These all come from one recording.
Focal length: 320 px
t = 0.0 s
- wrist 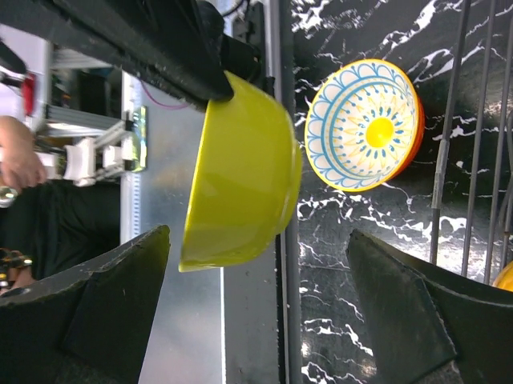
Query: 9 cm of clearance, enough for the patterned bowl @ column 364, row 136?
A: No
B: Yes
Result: A
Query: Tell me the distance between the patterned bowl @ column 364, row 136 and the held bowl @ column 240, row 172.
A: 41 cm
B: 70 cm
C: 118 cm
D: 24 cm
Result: D
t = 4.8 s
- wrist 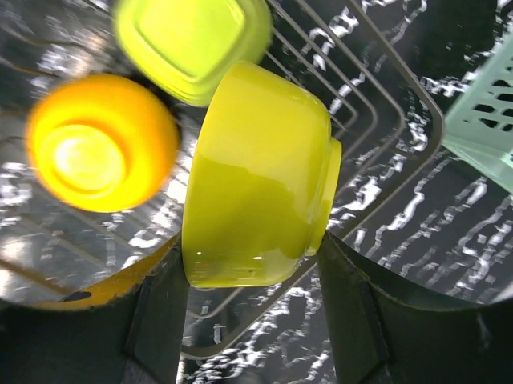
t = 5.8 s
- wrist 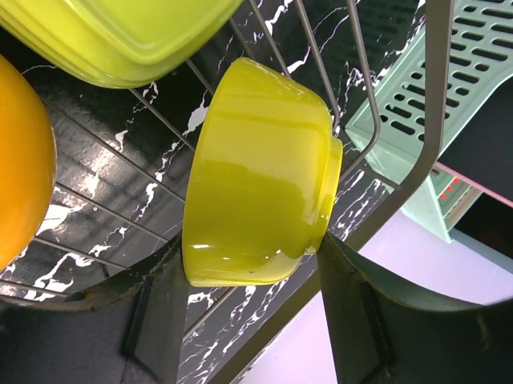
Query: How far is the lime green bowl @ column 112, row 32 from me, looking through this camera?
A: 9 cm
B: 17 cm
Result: A
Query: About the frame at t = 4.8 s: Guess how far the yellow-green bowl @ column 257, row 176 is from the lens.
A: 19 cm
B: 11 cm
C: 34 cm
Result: B
